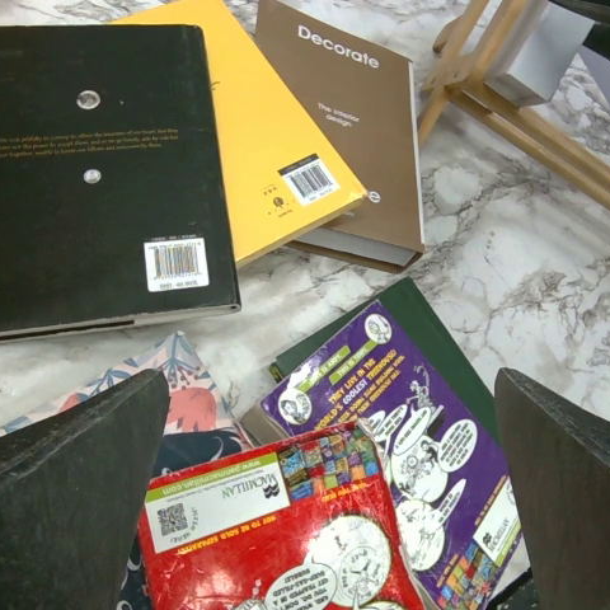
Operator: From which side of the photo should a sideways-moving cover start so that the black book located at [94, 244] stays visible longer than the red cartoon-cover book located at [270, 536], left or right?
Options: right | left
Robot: right
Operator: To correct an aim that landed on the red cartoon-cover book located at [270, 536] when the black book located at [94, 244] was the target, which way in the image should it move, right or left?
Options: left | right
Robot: left
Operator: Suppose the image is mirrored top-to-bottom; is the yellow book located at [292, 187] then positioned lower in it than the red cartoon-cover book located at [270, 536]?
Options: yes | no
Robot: yes
